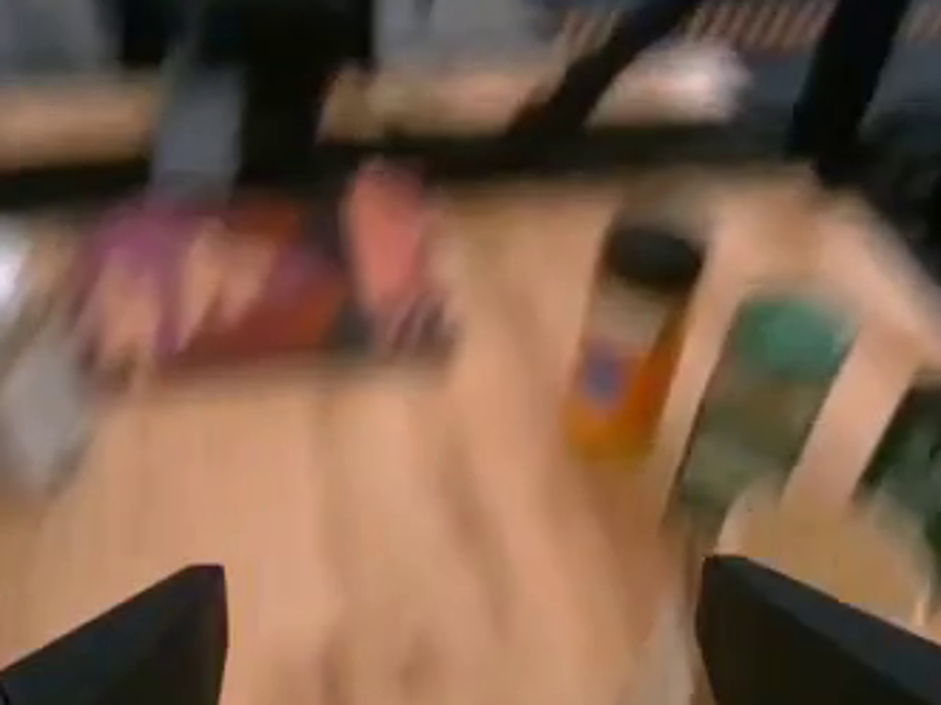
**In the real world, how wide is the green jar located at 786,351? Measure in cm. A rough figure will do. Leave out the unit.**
4

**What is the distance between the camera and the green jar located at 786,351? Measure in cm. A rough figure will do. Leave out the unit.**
33

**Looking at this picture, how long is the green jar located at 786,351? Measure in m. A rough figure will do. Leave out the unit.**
0.10

